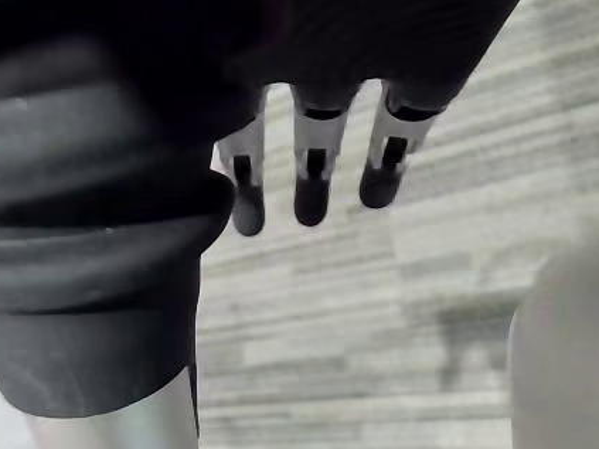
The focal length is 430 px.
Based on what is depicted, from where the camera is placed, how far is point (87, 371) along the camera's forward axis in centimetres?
6.0

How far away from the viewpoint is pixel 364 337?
1.882ft

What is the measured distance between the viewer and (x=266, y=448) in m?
0.616

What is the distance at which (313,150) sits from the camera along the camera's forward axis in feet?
0.489

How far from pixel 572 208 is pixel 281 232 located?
362mm

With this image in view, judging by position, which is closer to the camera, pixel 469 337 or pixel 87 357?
pixel 87 357

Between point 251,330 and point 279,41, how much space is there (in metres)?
0.607

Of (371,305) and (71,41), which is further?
(371,305)

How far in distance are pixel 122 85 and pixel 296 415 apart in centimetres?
62.6

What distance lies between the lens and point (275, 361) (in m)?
0.622

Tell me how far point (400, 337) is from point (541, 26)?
40.0cm

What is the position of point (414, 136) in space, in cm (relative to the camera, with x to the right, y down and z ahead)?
(3.6, -2.8, 13.9)

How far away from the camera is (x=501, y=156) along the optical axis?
0.523m

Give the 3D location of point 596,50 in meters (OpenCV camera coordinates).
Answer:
(0.325, -0.189, 0.497)

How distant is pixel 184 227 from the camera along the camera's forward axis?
6.3 cm

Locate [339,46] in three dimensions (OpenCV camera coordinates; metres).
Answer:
(0.007, -0.030, 0.077)

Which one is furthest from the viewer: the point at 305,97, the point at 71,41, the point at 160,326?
the point at 305,97

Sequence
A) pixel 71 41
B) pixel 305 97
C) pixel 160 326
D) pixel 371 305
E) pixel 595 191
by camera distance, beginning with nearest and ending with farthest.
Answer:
1. pixel 71 41
2. pixel 160 326
3. pixel 305 97
4. pixel 595 191
5. pixel 371 305

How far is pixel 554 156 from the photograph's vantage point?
19.79 inches

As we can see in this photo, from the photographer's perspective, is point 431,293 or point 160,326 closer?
point 160,326

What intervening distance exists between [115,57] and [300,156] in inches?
4.41

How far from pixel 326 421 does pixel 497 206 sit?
1.189 ft

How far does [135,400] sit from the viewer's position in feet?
0.214
